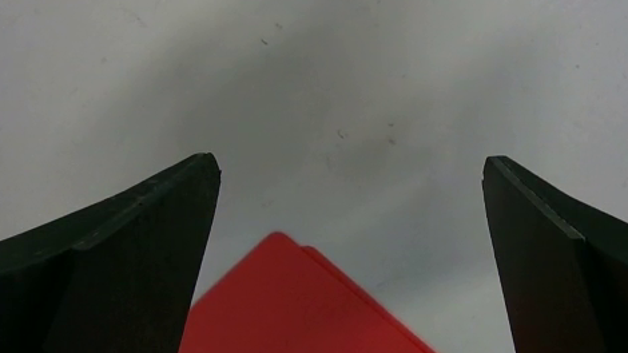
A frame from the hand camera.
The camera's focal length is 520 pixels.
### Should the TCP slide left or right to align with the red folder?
left

